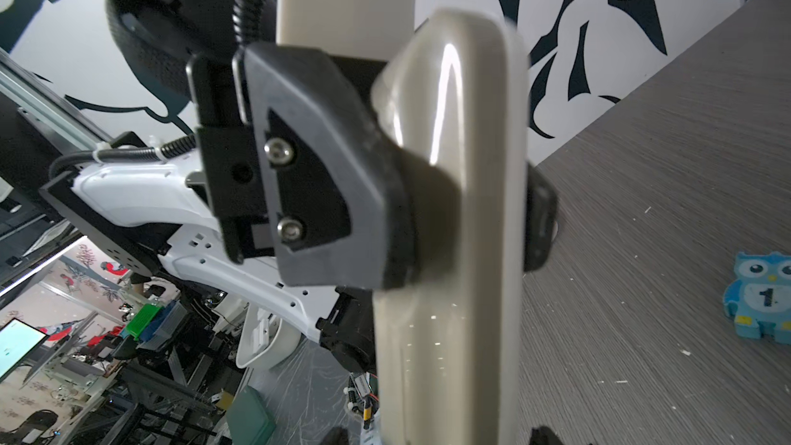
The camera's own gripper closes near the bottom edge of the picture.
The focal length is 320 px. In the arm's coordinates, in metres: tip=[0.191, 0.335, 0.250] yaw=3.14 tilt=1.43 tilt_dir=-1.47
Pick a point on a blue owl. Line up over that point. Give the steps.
Blue owl: at (773, 302)
Going straight down, the gripper lands: below the image
Gap right in the image ~ 0.168 m
Gap up in the image ~ 0.131 m
Image right, in the arm's axes = (cos(yaw), sin(yaw)) = (cos(3.14), sin(3.14)) = (-1.000, 0.002)
Image up, in the arm's axes = (-sin(yaw), cos(yaw)) = (-0.002, -1.000)
Move = gap right * image right + gap up * image up = 0.168 * (-1.000, 0.002) + 0.131 * (-0.002, -1.000) = (-0.168, -0.131) m
New position = tip + move = (0.191, 0.335) + (-0.168, -0.131) = (0.023, 0.204) m
Distance to move = sqrt((-0.168)**2 + (-0.131)**2) = 0.213 m
Lined up already (within 0.02 m)? 0.213 >= 0.02, so no
